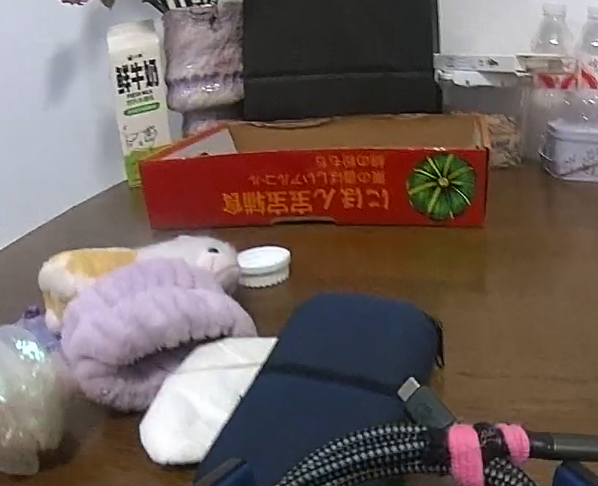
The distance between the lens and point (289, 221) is 51.9 cm.
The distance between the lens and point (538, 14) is 68.8 cm.
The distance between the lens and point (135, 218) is 61.7 cm.
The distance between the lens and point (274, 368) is 23.1 cm.
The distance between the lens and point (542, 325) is 30.6 cm.
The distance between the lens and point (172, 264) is 29.6 cm.
